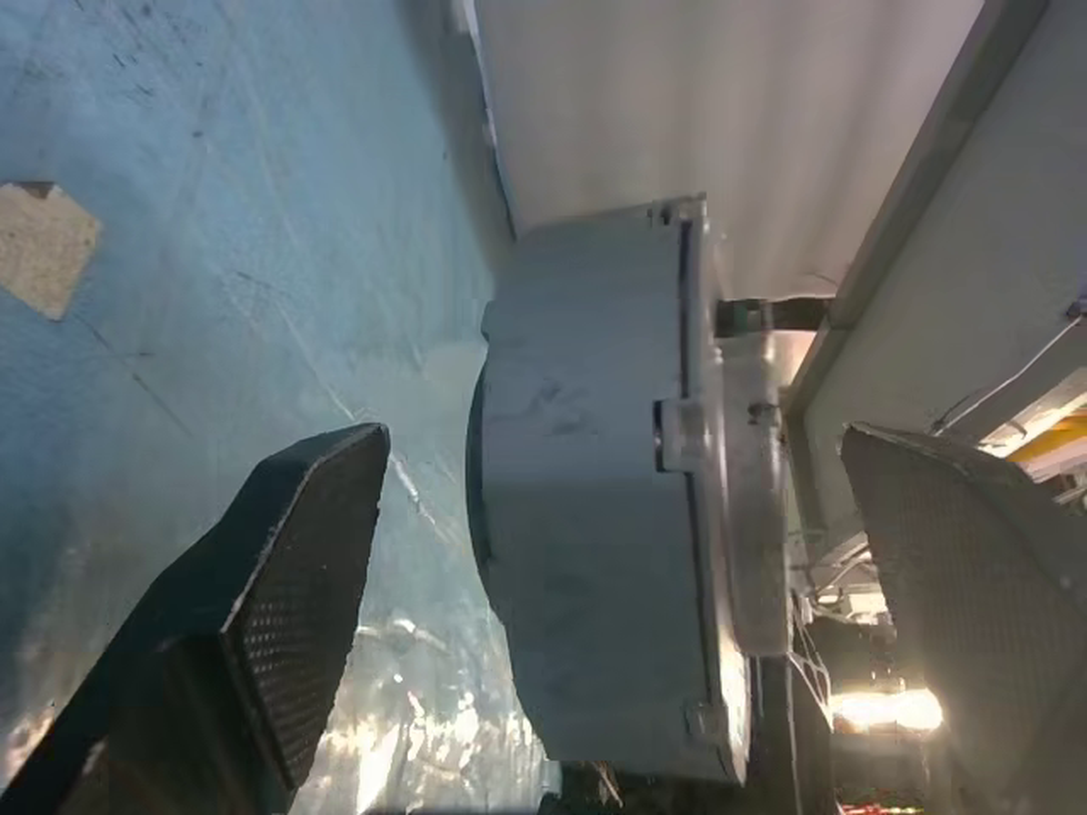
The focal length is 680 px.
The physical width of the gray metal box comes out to 4.2 centimeters.
